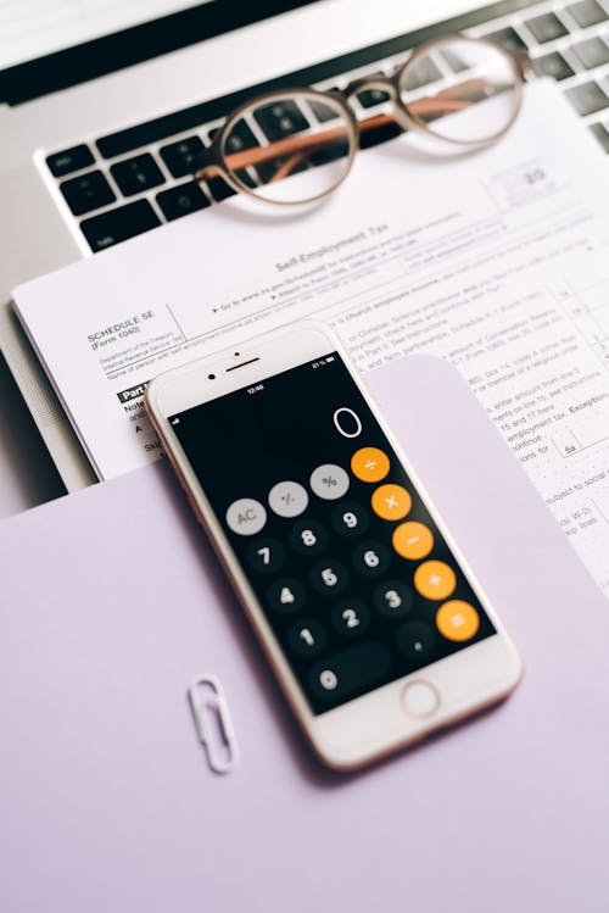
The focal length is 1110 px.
Set the gripper width for the paper clip near (213, 723): how wide is it?
Answer:
~0.9 centimeters
Set the gripper width for the white iphone near (333, 546): how wide is it?
Answer:
~5.9 centimeters
Which sits further from the lens, the white iphone near (333, 546) or the eyeglasses near (333, 128)?
Answer:
The eyeglasses
Depth to the keyboard key near (119, 224), please.
Answer:
~37.6 centimeters
Which would measure longer end to end, the eyeglasses near (333, 128) or the keyboard key near (119, 224)?
Answer:
The eyeglasses
